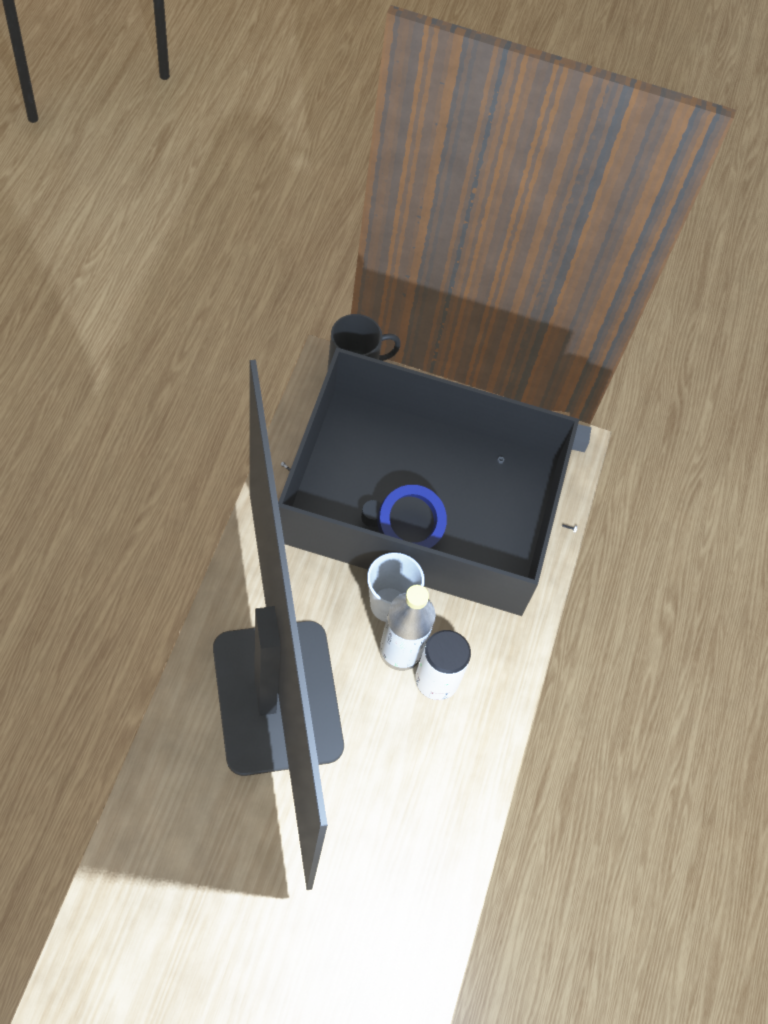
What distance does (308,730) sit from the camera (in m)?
1.332

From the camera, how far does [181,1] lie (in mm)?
3524

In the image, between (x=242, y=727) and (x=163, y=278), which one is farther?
(x=163, y=278)

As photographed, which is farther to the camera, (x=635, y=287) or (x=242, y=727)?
(x=635, y=287)

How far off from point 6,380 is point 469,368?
3.598 ft

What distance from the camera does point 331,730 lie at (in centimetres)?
178.3

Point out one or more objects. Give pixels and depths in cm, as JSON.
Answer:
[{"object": "monitor", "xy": [278, 670], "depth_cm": 162.7}, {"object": "bottle", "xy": [407, 629], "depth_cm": 171.2}]

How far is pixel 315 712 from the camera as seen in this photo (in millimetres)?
1793

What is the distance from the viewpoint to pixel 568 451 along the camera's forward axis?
1910mm

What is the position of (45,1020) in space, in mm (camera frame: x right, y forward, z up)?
(-434, 1582, -652)

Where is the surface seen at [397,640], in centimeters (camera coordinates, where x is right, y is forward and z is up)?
(1.9, 174.9, -18.2)

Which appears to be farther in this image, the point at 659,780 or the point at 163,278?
the point at 163,278

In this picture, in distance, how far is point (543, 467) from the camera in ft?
6.656

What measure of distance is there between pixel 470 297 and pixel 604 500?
2.277ft

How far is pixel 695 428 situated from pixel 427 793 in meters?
1.562

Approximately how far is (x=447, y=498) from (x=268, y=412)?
40.76 inches

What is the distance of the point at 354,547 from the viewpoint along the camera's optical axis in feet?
6.113

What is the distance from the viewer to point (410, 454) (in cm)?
201.6
